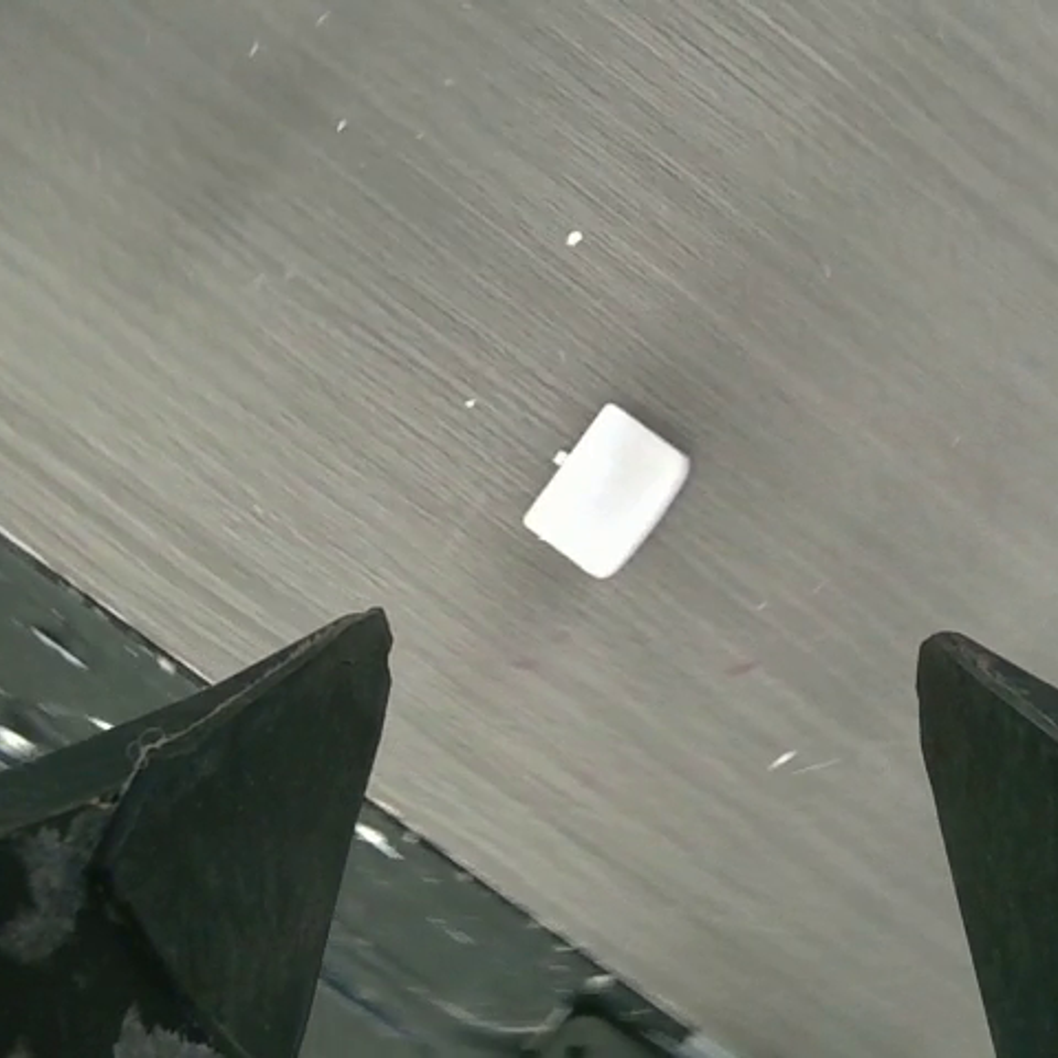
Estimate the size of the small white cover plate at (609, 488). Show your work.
Actual size: about 4.9 cm
Opposite edges: (561, 552), (651, 430)
Size in pixels = sqrt((651 - 561)^2 + (552 - 430)^2) = 152 px
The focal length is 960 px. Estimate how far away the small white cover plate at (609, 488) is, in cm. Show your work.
Distance = focal length * actual size / size in pixels = 960 * 4.9 / 152 = 30.9 cm
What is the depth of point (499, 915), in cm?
32.9
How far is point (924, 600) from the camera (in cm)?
32.2
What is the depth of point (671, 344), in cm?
30.9
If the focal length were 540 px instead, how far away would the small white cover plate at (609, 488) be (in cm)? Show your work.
Distance = focal length * actual size / size in pixels = 540 * 4.9 / 152 = 17.4 cm
